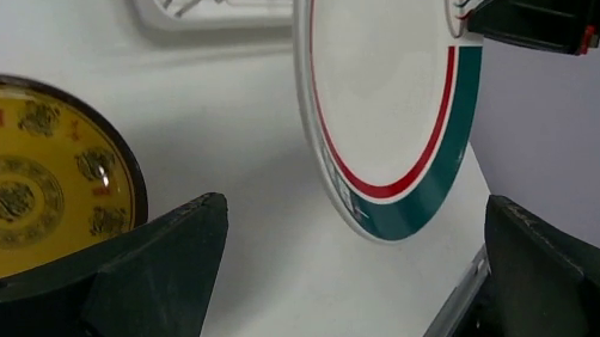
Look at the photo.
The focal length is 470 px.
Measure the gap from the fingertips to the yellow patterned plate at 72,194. It's 237 millimeters.
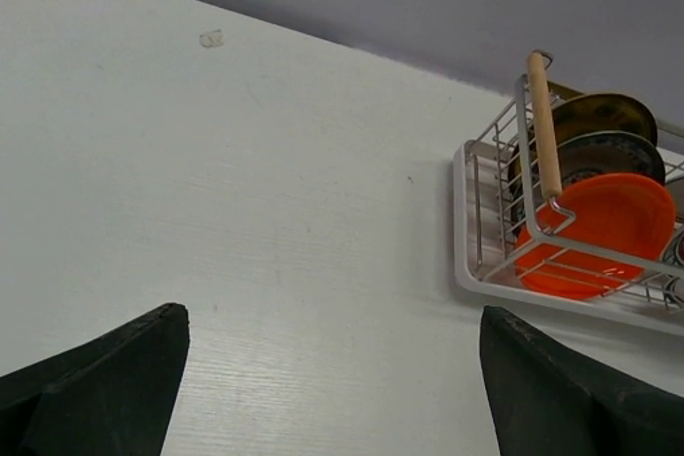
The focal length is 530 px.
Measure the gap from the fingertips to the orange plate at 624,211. It's 426 millimeters.
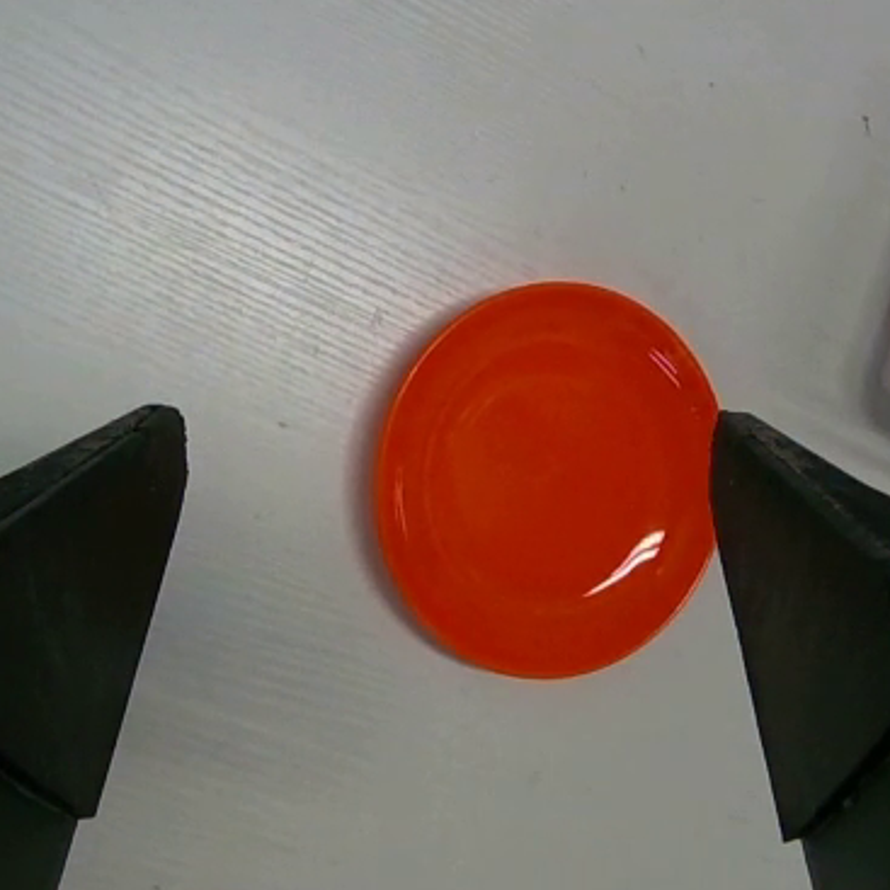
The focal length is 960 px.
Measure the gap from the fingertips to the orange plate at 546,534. It's 232 millimeters.
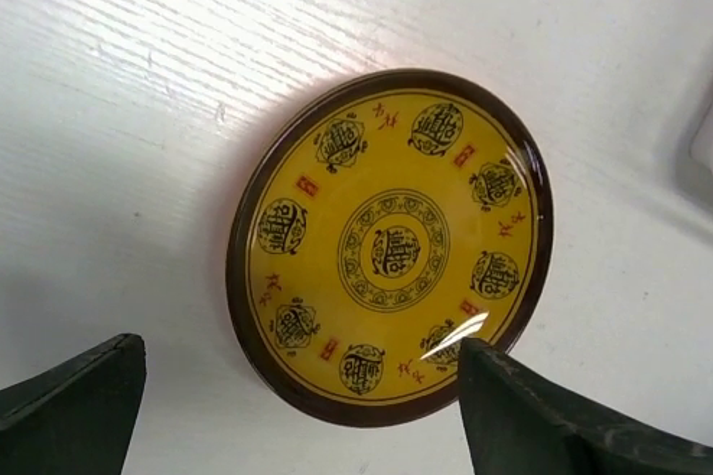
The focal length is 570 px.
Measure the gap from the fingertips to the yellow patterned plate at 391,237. It's 108 millimeters.
